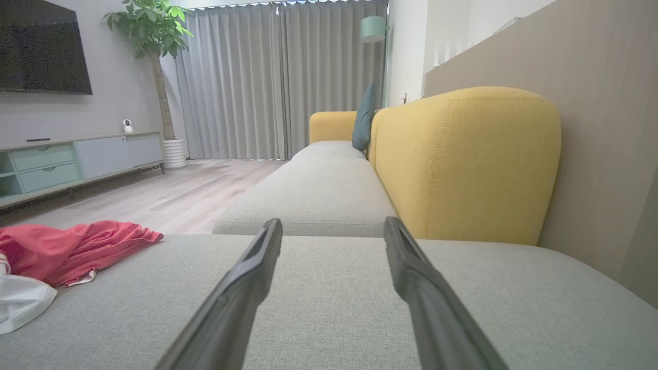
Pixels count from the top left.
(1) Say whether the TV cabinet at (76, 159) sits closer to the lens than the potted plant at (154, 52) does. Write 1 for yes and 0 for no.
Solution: 1
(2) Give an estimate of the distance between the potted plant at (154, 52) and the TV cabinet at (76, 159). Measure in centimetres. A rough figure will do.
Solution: 171 centimetres.
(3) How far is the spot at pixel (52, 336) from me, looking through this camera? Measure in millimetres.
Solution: 275 millimetres.
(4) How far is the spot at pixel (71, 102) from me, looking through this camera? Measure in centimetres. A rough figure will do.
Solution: 221 centimetres.
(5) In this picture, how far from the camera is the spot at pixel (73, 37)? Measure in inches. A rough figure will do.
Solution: 82 inches.
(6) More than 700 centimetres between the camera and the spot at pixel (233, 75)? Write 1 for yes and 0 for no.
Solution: 0
